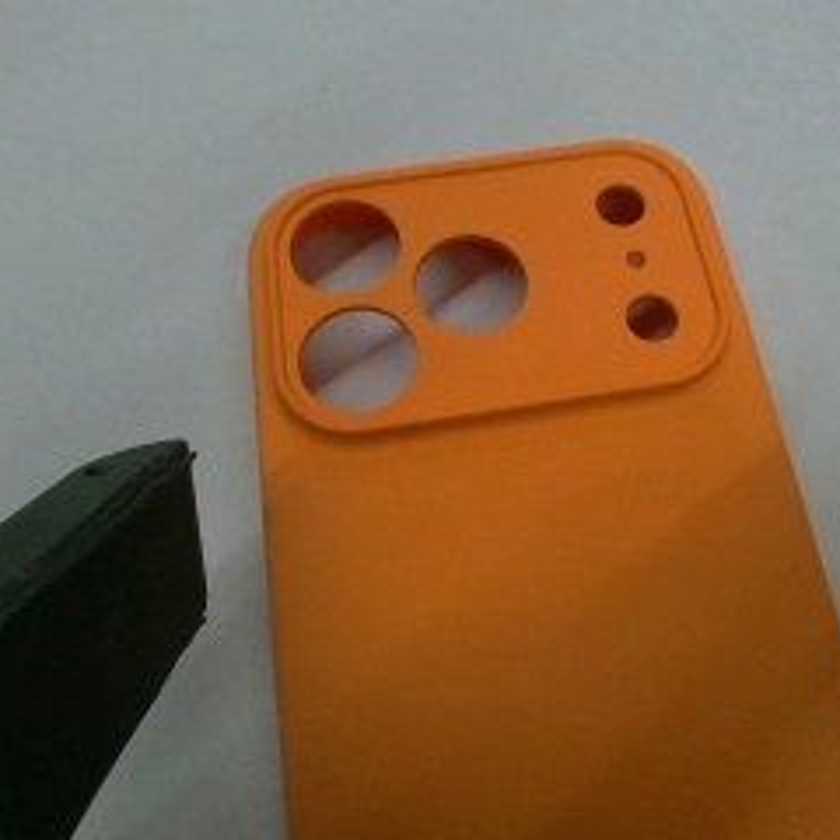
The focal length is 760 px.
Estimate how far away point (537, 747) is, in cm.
9.5
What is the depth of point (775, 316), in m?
0.128
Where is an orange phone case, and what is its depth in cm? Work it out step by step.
Pixel: (568, 614)
Opposite edges: (263, 530), (797, 487)
Size in pixels = sqrt((797 - 263)^2 + (530 - 487)^2) = 536 px
True size: about 7.5 cm
Depth = focal length * true size / size in pixels = 760 * 7.5 / 536 = 10.6 cm
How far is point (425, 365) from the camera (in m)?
0.111
